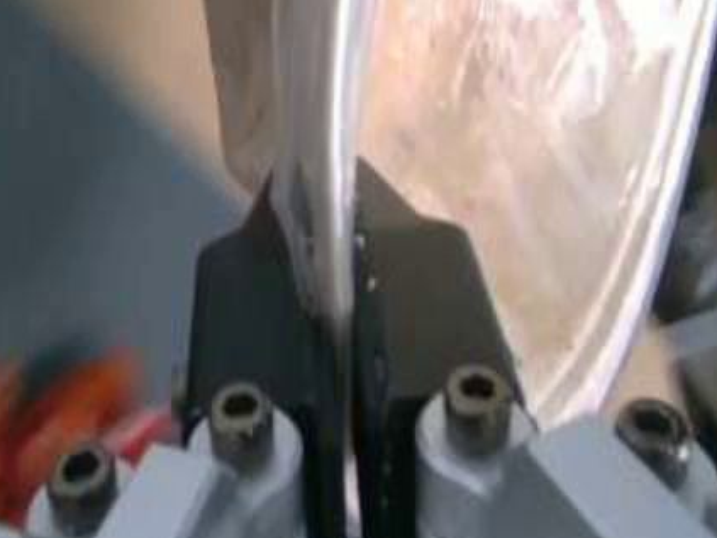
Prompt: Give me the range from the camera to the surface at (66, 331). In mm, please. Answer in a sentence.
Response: Judging by eye, the surface at (66, 331) is 268 millimetres from the camera.

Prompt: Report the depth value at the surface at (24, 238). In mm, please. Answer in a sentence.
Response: The picture puts the surface at (24, 238) at a depth of 262 millimetres.

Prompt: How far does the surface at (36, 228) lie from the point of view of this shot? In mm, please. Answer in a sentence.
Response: The picture puts the surface at (36, 228) at a depth of 267 millimetres.

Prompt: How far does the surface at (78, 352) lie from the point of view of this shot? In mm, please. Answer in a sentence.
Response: From the viewpoint of this photo, the surface at (78, 352) is 270 millimetres away.

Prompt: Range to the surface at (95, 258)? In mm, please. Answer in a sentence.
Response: The range from the camera to the surface at (95, 258) is 288 millimetres.

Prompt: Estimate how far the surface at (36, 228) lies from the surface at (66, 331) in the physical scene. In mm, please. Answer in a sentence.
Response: A string stretched from the surface at (66, 331) to the surface at (36, 228) would measure 28 millimetres.

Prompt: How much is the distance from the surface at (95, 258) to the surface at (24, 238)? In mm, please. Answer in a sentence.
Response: From the surface at (95, 258) to the surface at (24, 238) it is 31 millimetres.

